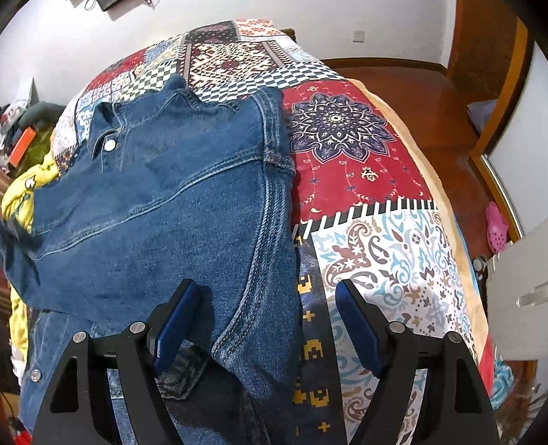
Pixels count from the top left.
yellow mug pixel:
Not in the image
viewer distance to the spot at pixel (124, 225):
16 centimetres
